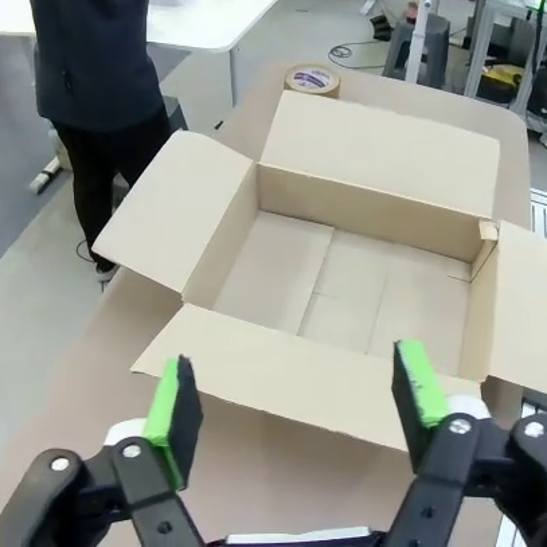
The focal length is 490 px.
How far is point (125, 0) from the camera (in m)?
0.926
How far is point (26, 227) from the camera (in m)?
1.921
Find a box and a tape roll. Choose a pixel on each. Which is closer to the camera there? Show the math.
Box: at (352, 243), depth: about 72.5 cm
Tape roll: at (311, 79), depth: about 95.9 cm
Depths: 72.5 < 95.9
Closer to the camera: box
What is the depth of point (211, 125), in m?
2.372
